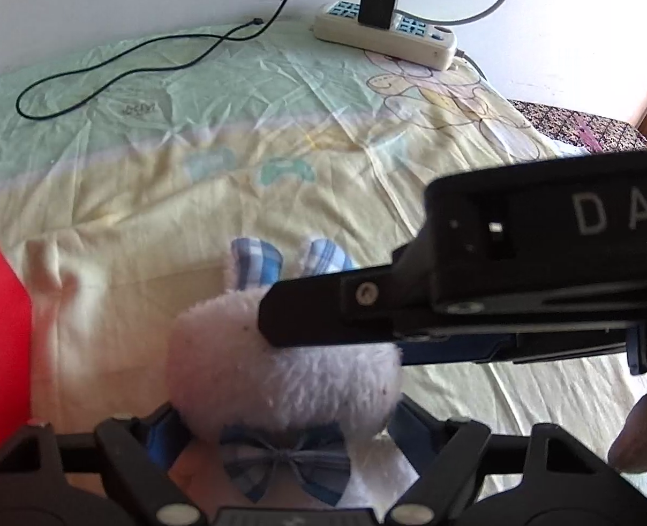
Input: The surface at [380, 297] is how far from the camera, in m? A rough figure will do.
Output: The surface at [380, 297] sits about 0.09 m away.
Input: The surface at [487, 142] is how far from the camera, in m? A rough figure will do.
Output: The surface at [487, 142] sits about 0.32 m away.
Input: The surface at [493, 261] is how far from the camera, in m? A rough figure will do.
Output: The surface at [493, 261] sits about 0.05 m away.
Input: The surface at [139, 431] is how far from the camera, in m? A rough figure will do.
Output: The surface at [139, 431] sits about 0.09 m away.
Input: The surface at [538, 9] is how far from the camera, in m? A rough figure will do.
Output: The surface at [538, 9] sits about 0.54 m away.
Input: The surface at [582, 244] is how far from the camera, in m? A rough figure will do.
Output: The surface at [582, 244] sits about 0.04 m away.
